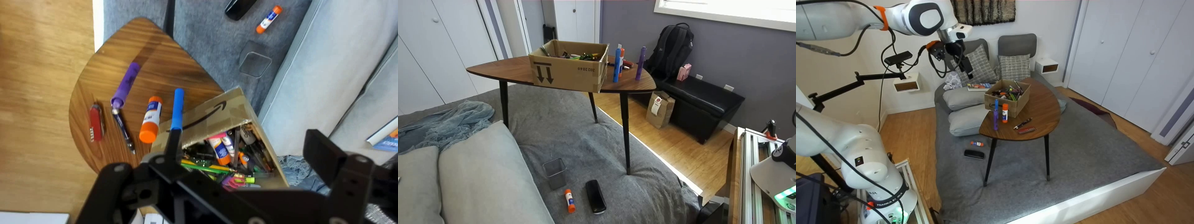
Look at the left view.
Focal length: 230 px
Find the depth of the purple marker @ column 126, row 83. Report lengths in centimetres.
34.1 cm
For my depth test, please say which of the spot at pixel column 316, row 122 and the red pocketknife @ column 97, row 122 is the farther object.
The spot at pixel column 316, row 122
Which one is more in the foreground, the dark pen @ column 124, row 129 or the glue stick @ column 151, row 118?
The glue stick
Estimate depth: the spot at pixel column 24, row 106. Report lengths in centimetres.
145.1 cm
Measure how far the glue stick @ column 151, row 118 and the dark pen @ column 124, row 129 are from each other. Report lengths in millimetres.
131 mm
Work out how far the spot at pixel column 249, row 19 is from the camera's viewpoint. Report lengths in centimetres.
77.8 cm
